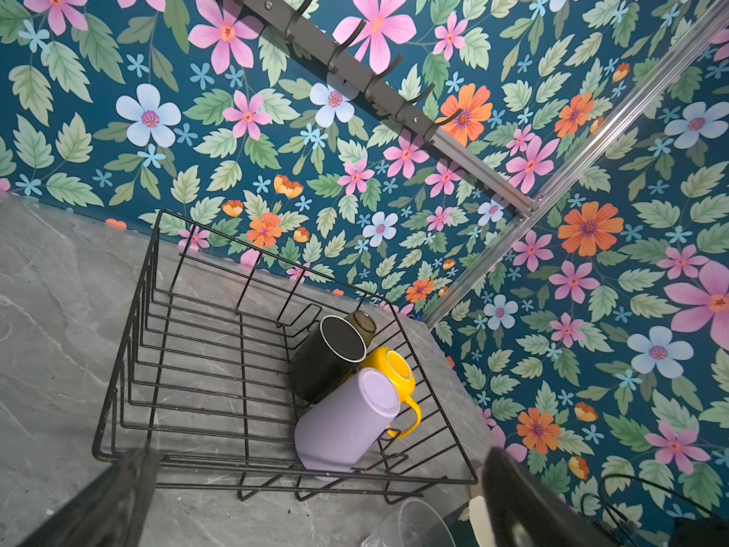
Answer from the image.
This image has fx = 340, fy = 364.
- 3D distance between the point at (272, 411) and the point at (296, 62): 50.0 centimetres
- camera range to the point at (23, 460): 26.0 centimetres
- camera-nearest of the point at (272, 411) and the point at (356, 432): the point at (356, 432)
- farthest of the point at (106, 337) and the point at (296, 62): the point at (296, 62)
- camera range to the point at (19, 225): 40.8 centimetres
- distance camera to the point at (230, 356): 48.8 centimetres
